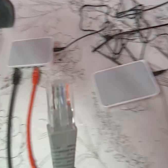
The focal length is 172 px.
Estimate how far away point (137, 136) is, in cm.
28.9
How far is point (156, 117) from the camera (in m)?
0.296
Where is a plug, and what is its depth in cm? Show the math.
Pixel: (60, 101)
Endpoints: (47, 130), (75, 126)
Size in pixels = √((75 − 47)² + (130 − 126)²) = 28 px
Actual size ≈ 1.3 cm
Distance from the camera = focal length × actual size ÷ size in pixels = 172 × 1.3 ÷ 28 = 8.0 cm
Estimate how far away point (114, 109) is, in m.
0.316
